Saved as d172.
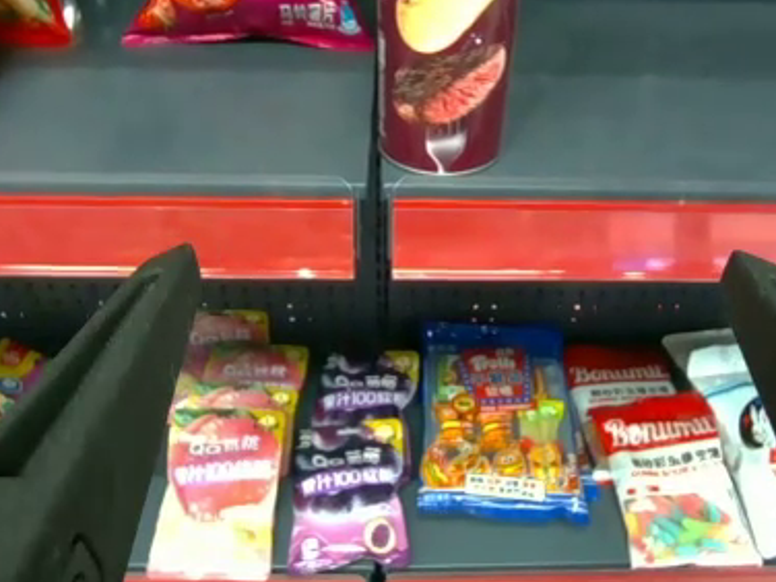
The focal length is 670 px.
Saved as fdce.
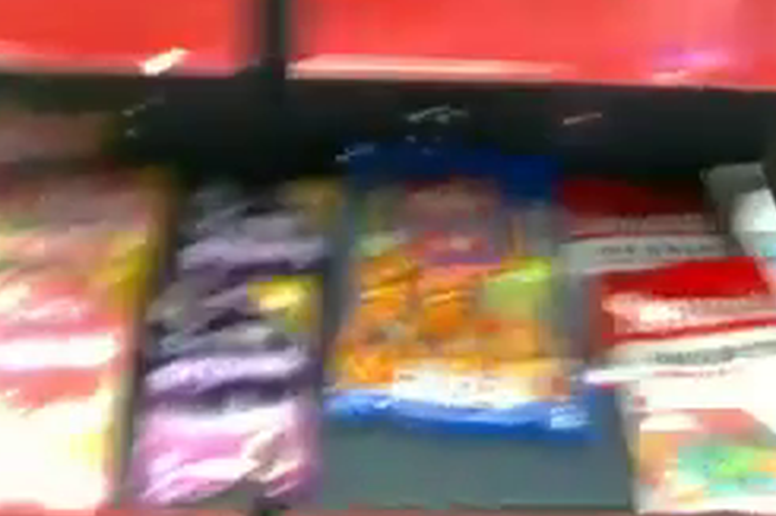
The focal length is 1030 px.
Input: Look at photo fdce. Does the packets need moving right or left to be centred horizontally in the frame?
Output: Right
